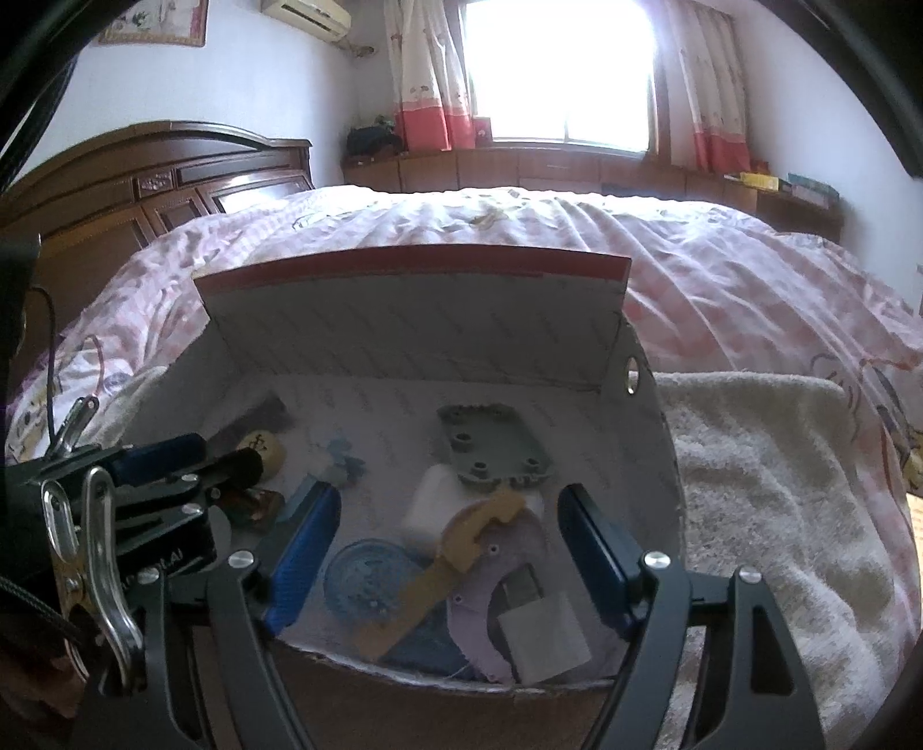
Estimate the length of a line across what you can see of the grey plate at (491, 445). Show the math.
Real size ≈ 4.2 cm
Edge pixels: (450, 449), (541, 443)
Size in pixels = √((541 - 450)² + (449 - 443)²) = 91 px
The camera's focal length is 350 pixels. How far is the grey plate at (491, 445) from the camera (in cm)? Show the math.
Distance from the camera = focal length · real size / size in pixels = 350 · 4.2 / 91 = 16.2 cm
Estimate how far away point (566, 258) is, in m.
0.14
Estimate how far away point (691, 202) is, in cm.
97.0
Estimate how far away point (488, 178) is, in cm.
189.9
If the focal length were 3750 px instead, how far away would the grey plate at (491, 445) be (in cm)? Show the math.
Distance from the camera = focal length · real size / size in pixels = 3750 · 4.2 / 91 = 173.1 cm
